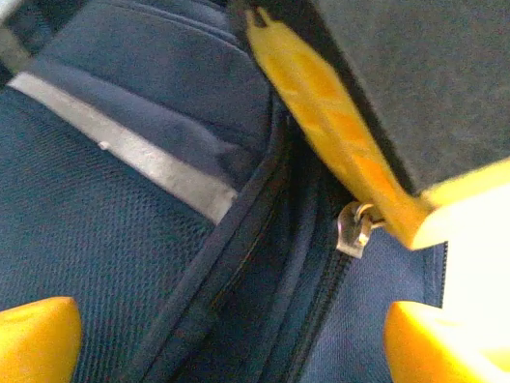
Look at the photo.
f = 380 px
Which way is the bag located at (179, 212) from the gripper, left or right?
left
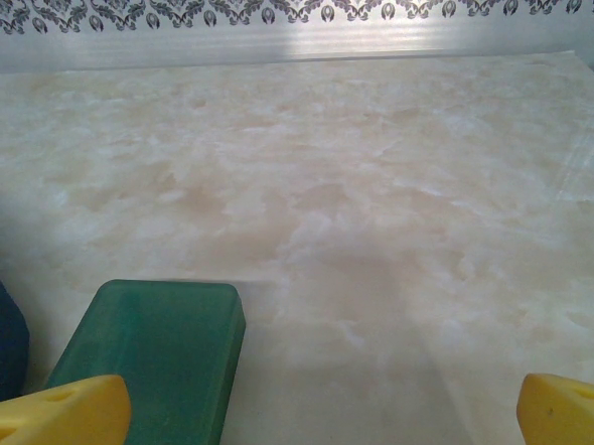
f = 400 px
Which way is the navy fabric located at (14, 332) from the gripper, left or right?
left
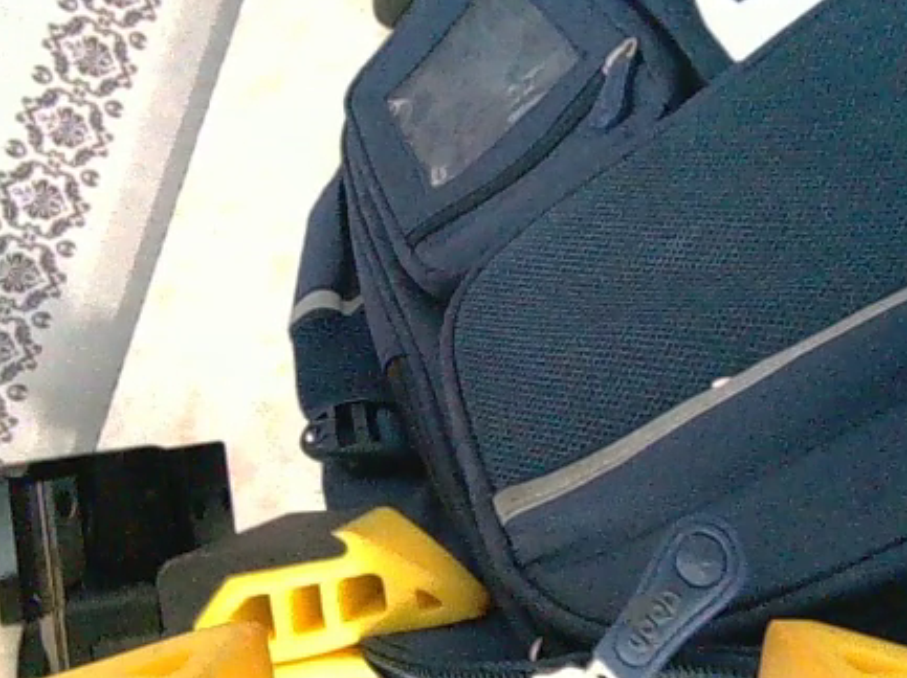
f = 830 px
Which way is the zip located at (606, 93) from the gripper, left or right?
right
